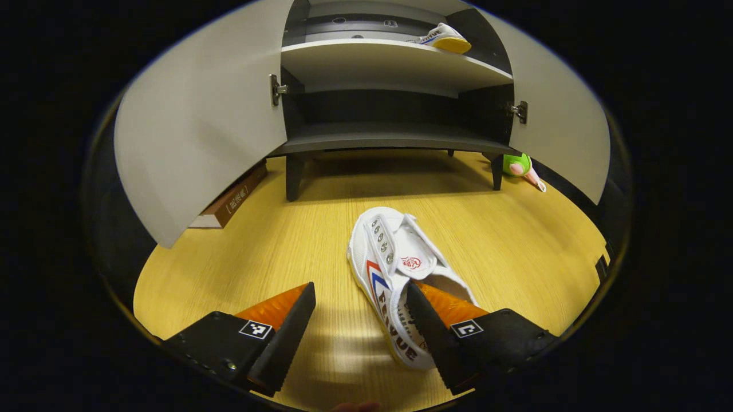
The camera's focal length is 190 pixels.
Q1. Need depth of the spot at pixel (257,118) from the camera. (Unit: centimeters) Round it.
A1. 19 cm

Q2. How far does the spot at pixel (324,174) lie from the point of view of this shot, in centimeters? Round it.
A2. 48 cm

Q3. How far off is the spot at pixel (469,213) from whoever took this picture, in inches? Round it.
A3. 13 in

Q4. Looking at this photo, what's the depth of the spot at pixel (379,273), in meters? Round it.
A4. 0.16 m

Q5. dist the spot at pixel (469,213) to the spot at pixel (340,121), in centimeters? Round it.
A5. 49 cm

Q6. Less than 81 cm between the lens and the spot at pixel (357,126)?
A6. Yes

